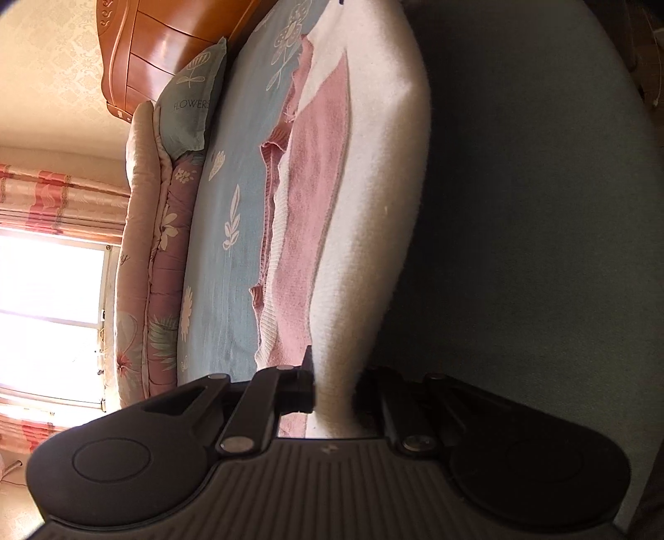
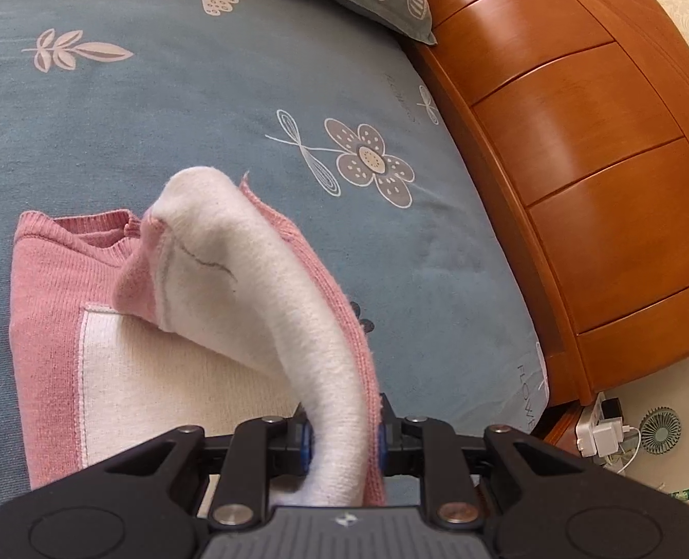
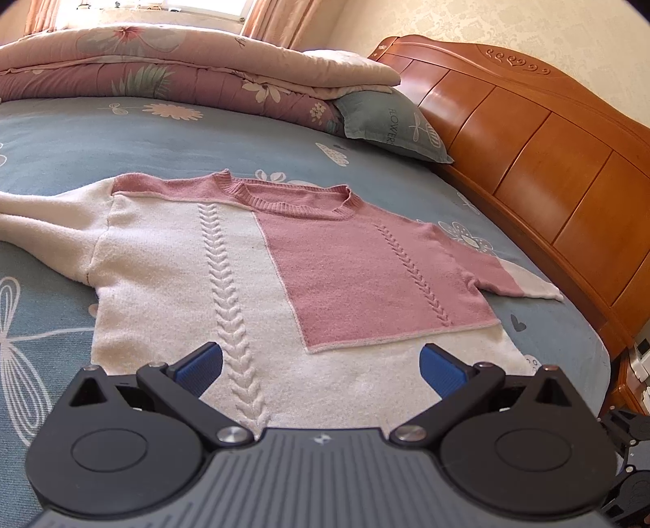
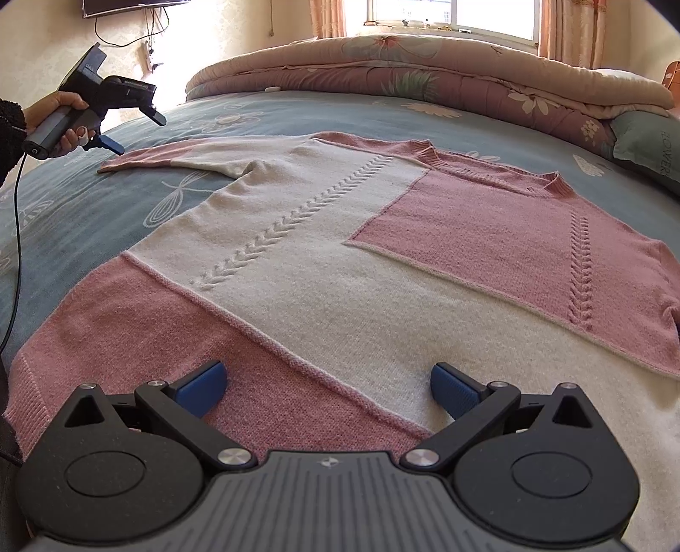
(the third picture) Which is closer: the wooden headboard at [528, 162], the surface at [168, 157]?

The surface at [168, 157] is in front.

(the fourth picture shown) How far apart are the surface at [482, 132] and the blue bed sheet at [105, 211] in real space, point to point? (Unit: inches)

Straight line: 25.7 inches.

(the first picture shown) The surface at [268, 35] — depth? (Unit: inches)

22.3 inches, roughly.

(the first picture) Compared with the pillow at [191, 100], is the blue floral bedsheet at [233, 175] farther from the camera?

No

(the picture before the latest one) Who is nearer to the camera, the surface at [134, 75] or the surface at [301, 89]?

The nearer one is the surface at [134, 75].

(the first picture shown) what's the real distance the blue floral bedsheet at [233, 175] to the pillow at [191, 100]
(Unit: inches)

It's about 17.4 inches.

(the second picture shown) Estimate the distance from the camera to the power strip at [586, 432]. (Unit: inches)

22.5 inches.

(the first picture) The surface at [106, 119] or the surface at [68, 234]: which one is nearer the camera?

I'd say the surface at [106, 119].

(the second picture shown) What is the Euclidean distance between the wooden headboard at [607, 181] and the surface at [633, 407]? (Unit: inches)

Best guess: 18.4 inches.

